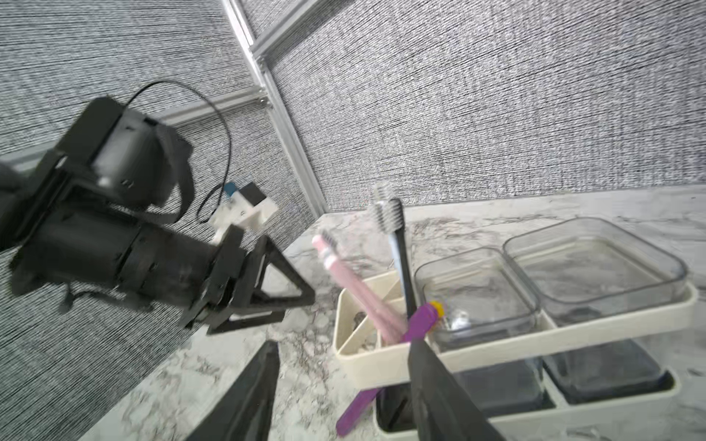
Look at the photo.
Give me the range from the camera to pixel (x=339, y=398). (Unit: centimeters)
28.0 centimeters
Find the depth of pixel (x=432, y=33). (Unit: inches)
17.8 inches
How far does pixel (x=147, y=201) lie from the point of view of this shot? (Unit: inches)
7.6 inches
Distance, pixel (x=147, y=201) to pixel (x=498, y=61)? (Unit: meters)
0.522 meters
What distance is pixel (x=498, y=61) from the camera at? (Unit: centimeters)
41.3 centimeters
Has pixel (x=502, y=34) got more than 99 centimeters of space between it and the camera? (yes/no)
no
